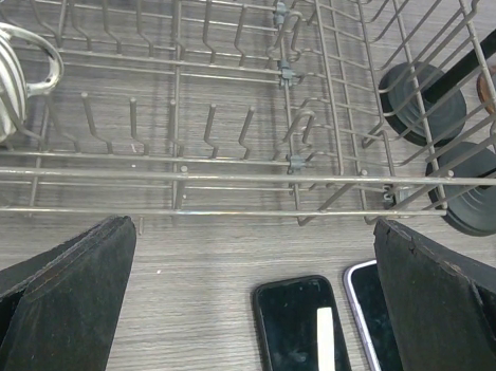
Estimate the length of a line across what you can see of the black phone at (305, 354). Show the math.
Real size ~ 7.6 cm
Endpoints: (262, 363), (345, 347)
Size in pixels = sqrt((345 - 262)**2 + (363 - 347)**2) = 85 px
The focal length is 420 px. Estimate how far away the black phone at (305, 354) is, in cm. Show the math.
Depth = focal length * real size / size in pixels = 420 * 7.6 / 85 = 37.6 cm
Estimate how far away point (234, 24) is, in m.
0.462
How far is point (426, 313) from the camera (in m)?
0.104
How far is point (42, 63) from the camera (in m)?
0.383
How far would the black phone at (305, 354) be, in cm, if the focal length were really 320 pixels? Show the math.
Depth = focal length * real size / size in pixels = 320 * 7.6 / 85 = 28.6 cm
